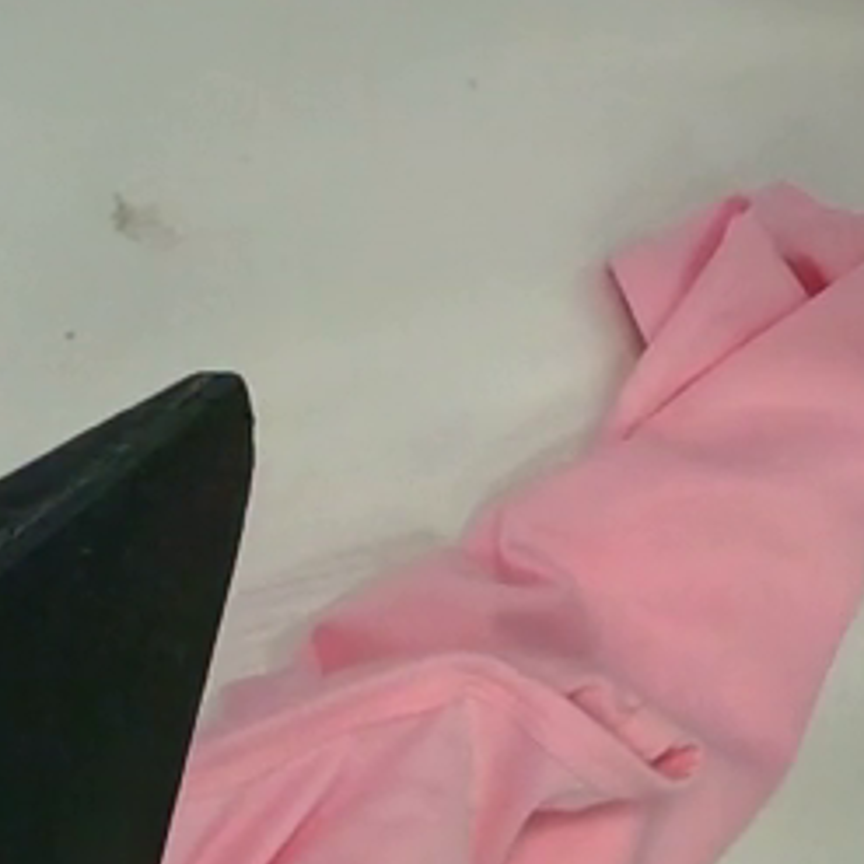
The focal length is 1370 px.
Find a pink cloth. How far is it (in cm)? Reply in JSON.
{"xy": [438, 823], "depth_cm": 34.4}
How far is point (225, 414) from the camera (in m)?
0.14
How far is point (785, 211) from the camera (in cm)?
54.0
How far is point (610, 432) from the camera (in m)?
0.49
